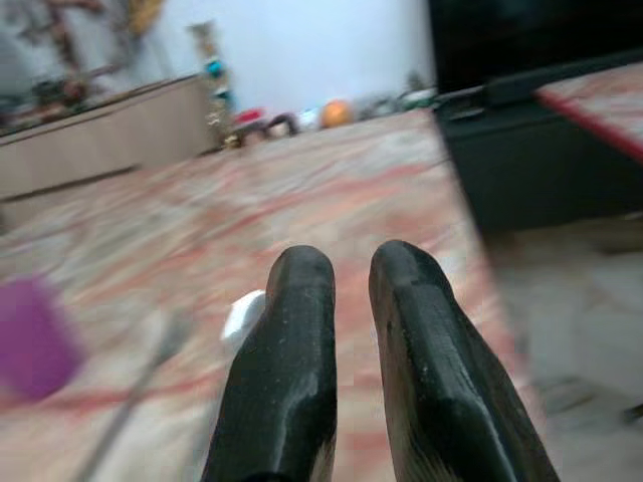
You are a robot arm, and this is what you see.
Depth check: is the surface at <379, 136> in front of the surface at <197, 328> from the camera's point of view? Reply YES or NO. NO
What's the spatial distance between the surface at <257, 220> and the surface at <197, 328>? approx 0.205 metres
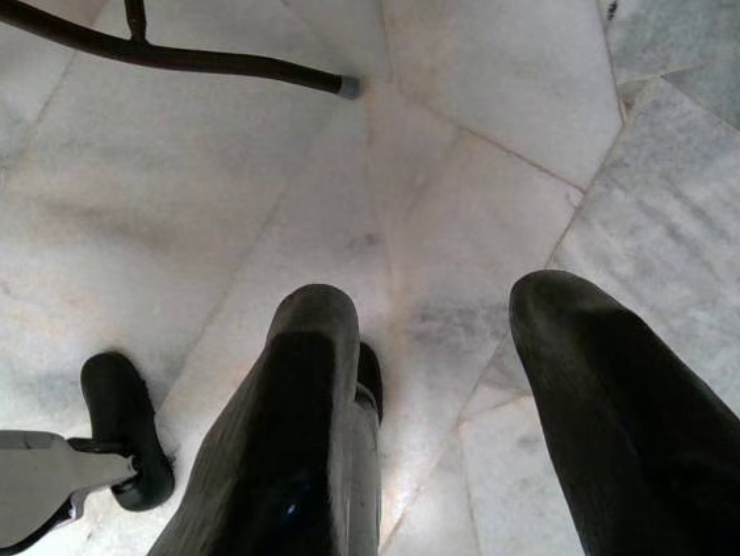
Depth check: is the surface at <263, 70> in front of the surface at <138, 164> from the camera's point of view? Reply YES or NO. YES
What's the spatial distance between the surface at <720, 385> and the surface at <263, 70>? approx 0.635 metres
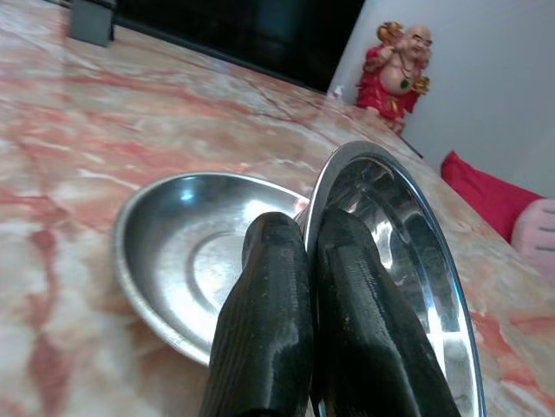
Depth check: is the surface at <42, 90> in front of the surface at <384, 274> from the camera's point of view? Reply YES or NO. NO
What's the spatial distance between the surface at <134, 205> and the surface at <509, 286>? approx 0.413 metres
